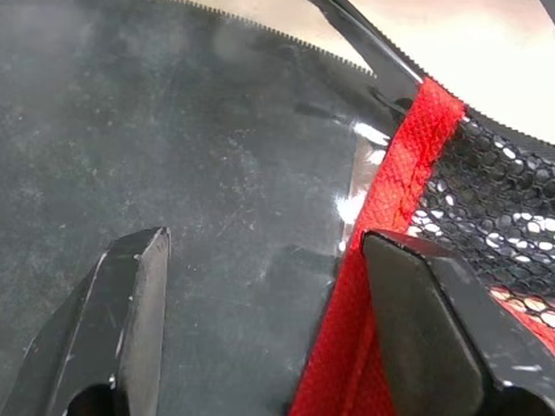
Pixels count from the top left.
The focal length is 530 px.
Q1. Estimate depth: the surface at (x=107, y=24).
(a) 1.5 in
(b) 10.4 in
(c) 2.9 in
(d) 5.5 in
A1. d

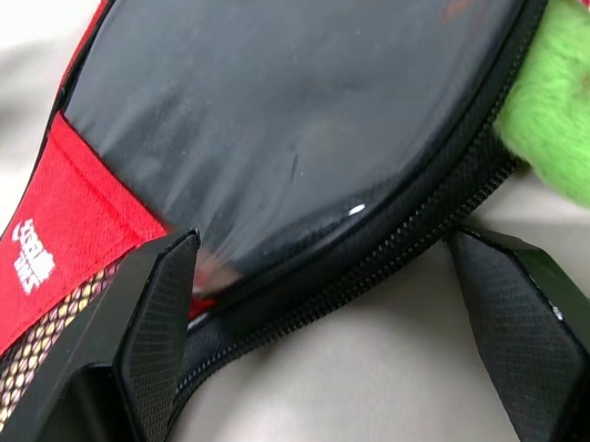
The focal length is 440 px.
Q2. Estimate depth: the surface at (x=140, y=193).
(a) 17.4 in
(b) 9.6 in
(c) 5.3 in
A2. c

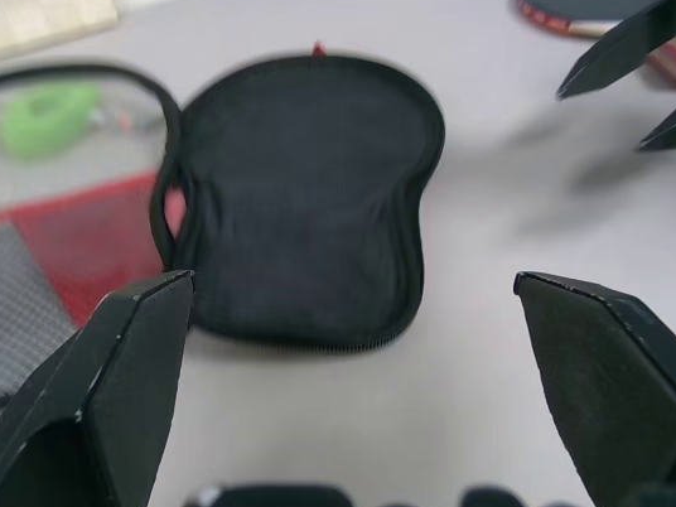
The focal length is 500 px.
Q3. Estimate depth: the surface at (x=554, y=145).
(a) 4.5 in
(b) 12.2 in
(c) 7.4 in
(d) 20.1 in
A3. b

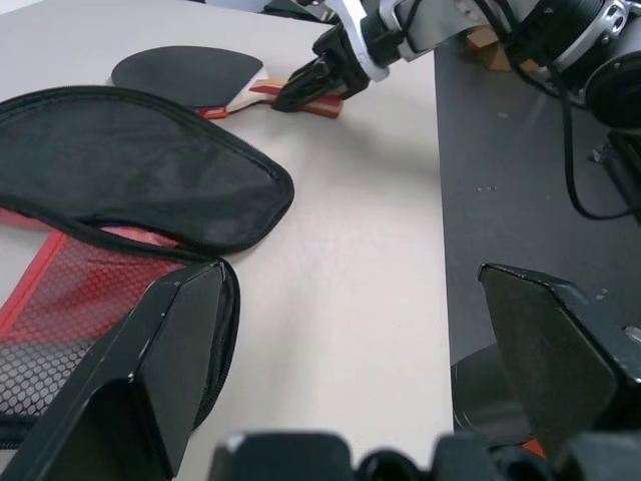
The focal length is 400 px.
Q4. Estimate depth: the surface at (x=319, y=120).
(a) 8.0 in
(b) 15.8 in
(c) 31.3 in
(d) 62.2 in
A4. b

